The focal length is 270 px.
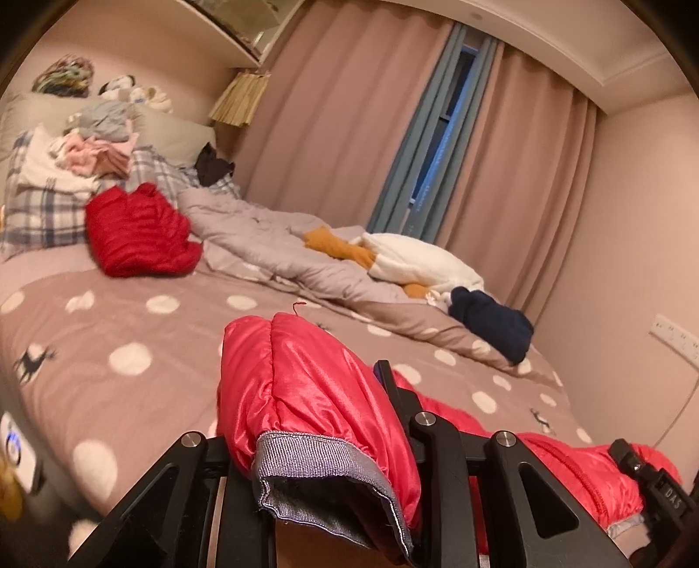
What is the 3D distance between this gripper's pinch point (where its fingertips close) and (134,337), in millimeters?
392

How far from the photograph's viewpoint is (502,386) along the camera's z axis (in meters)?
0.64

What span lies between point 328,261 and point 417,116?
1125 millimetres

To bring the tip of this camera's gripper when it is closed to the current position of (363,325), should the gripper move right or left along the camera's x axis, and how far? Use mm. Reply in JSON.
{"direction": "right", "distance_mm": 40}

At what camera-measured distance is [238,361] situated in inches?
3.38

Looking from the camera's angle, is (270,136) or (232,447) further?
(270,136)

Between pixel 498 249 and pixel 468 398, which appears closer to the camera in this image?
pixel 468 398

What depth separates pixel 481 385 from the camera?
0.61 metres

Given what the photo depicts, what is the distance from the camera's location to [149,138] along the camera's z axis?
2.635 ft

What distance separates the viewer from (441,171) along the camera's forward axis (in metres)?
1.35

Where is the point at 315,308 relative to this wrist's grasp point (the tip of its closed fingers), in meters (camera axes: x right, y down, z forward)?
(-0.086, -0.011, 0.559)

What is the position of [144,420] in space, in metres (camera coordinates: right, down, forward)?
(-0.236, 0.140, 0.222)

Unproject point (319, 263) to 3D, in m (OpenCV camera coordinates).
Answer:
(-0.086, -0.106, 0.793)

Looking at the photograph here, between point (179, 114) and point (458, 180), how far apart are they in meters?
1.70

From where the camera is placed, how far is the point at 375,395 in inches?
3.08

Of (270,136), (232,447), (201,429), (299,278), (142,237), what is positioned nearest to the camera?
(232,447)

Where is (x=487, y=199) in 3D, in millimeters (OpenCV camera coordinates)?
(818, -589, 1359)

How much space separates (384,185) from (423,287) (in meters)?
0.83

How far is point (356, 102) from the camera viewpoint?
1333 millimetres

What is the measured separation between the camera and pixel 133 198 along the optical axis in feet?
1.69

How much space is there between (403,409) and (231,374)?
2.35 inches

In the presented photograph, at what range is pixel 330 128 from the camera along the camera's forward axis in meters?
1.41

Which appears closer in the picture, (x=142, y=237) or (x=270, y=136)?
(x=142, y=237)

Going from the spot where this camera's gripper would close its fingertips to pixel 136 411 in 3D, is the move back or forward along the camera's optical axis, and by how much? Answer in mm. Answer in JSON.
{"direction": "forward", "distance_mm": 95}

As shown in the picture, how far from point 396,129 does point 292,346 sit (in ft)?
5.38

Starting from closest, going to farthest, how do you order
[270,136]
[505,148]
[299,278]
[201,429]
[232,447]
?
[232,447]
[201,429]
[299,278]
[505,148]
[270,136]

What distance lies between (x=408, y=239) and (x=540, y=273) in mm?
1119
